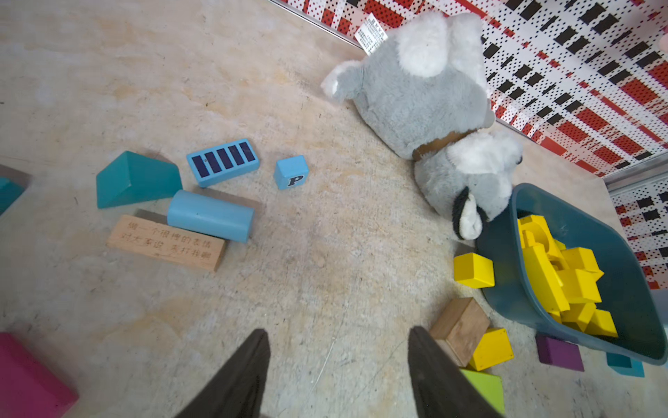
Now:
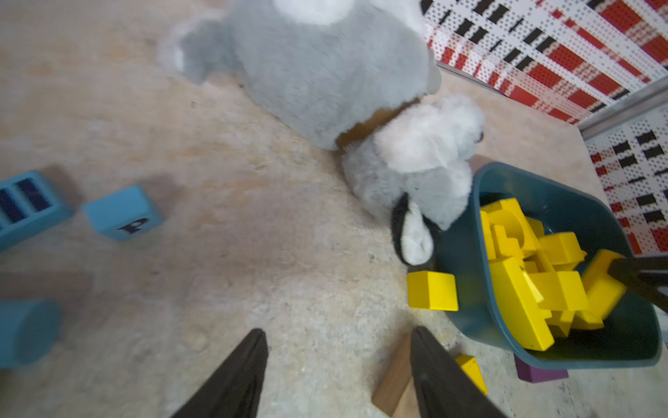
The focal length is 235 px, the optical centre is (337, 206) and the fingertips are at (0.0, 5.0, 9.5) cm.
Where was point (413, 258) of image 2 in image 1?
[467, 234]
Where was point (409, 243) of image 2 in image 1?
[465, 222]
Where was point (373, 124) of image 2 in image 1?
[447, 141]
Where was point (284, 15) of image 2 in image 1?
[404, 69]
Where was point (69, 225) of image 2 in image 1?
[255, 174]
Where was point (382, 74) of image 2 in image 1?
[458, 110]
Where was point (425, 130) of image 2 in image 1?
[483, 147]
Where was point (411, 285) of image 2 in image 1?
[456, 266]
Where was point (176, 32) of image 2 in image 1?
[335, 71]
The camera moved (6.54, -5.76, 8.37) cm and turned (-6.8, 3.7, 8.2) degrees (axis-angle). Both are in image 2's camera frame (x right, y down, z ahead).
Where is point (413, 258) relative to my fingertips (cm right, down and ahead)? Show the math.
Same point in image 1: (467, 234)
Lens distortion: small
Without the rotation = (467, 234) rotated by (6.8, -3.7, -8.2) degrees = (448, 189)
Shift in y = 189 - 258 = -69 px
Pixels from centre = 189 - 206 = -17 px
Depth = (focal length · move down - pixels from centre · move ahead) / shift = (235 · (-5.76) - (-17) · 8.37) / (-69) = (-1353.6 - (-142.29)) / (-69) = -1211.31 / (-69) = 17.6 cm
Right of the camera ≈ 5.6 cm
Down from the camera ≈ 3.6 cm
From the fingertips = (right, down, depth) - fingertips = (5.6, 3.6, 17.6) - (0.0, 5.0, 9.5) = (5.6, -1.4, 8.1) cm
Between the fingers? no
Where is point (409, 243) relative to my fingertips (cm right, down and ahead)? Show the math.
Same point in image 1: (465, 222)
Lens distortion: small
Without the rotation = (465, 222) rotated by (6.8, -3.7, -8.2) degrees = (445, 177)
Shift in y = 177 - 243 = -66 px
Pixels from centre = 177 - 206 = -29 px
Depth = (focal length · move down - pixels from centre · move ahead) / shift = (235 · (-5.76) - (-29) · 8.37) / (-66) = (-1353.6 - (-242.73)) / (-66) = -1110.87 / (-66) = 16.8 cm
Right of the camera ≈ 5.1 cm
Down from the camera ≈ 2.5 cm
From the fingertips = (right, down, depth) - fingertips = (5.1, 2.5, 16.8) - (0.0, 5.0, 9.5) = (5.1, -2.5, 7.3) cm
Between the fingers? no
